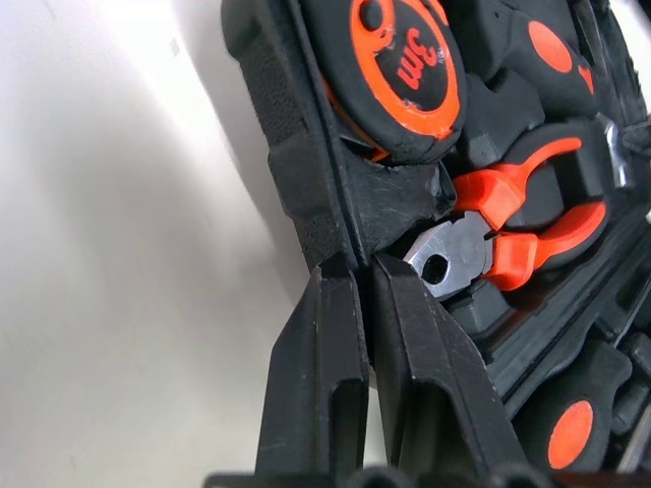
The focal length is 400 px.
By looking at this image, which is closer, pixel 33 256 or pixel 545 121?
pixel 33 256

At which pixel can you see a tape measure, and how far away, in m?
(402, 62), 0.102 m

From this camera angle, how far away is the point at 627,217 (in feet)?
0.57

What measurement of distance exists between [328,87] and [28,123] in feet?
0.24

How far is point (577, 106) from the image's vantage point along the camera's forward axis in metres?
0.16

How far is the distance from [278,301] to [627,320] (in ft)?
0.49

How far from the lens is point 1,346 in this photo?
0.268 ft

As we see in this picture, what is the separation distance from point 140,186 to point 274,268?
0.04 meters

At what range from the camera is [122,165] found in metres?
0.10

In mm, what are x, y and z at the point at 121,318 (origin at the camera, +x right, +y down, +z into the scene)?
(-48, 17, 94)

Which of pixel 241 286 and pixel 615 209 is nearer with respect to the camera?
pixel 241 286

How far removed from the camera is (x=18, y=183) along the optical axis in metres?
0.09

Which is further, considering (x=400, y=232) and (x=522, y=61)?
(x=522, y=61)

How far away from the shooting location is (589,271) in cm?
15.3

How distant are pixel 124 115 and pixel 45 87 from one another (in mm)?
19

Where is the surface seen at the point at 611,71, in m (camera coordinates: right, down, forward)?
(0.155, -0.097, 0.213)

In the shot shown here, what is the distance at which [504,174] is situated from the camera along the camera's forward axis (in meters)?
0.13

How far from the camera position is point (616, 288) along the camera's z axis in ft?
0.53
